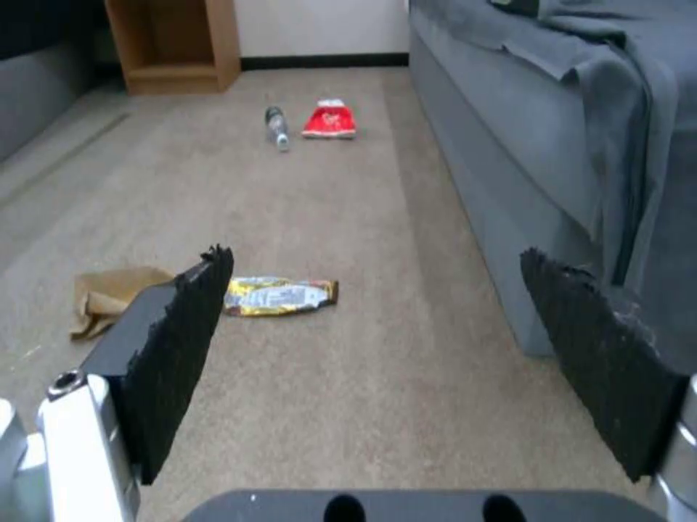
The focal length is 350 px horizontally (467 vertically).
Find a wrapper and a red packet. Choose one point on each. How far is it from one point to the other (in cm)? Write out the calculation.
Wrapper: at (279, 296), depth ≈ 56.7 cm
Red packet: at (330, 120), depth ≈ 106.0 cm
Difference in the image plane ≈ 36.6 cm
Depth difference = 106.0 − 56.7 = 49.3 cm
Total distance = √(difference in the image plane² + depth difference²) = √(36.6² + 49.3²) = 61.4 cm
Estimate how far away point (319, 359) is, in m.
0.493
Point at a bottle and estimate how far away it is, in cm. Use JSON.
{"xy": [276, 127], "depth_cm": 101.6}
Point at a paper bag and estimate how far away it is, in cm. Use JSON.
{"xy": [108, 296], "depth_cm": 52.2}
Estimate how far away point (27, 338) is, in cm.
52.8
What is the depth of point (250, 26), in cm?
161.9
